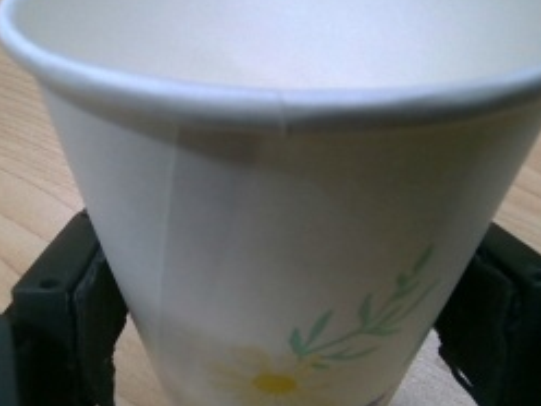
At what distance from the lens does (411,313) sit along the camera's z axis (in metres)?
0.061

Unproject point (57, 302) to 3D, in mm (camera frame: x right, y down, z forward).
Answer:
(-30, 14, 64)

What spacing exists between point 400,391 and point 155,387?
0.213ft

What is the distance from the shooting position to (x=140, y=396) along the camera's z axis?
12.5 cm

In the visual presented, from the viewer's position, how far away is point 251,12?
0.087m

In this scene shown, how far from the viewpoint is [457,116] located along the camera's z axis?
38 millimetres

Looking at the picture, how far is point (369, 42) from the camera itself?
3.39 inches

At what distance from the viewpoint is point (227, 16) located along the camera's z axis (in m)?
0.086

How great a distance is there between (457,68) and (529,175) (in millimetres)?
114

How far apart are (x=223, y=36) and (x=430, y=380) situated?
0.339ft

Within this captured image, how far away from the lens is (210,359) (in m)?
0.065

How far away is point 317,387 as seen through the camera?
0.067 meters

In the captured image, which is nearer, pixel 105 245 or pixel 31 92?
pixel 105 245

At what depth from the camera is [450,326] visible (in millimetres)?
88

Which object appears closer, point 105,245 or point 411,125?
point 411,125

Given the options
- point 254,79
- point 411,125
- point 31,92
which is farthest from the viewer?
point 31,92

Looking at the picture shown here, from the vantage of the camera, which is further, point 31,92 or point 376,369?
point 31,92

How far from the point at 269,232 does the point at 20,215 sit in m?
0.141

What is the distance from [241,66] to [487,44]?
4.1 centimetres

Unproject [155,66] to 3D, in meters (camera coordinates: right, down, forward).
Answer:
(-0.020, -0.023, 0.080)

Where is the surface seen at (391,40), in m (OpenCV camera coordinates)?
(0.021, -0.028, 0.084)

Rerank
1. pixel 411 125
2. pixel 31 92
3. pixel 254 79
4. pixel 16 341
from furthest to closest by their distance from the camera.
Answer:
pixel 31 92
pixel 254 79
pixel 16 341
pixel 411 125

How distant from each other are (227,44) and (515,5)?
1.81 inches
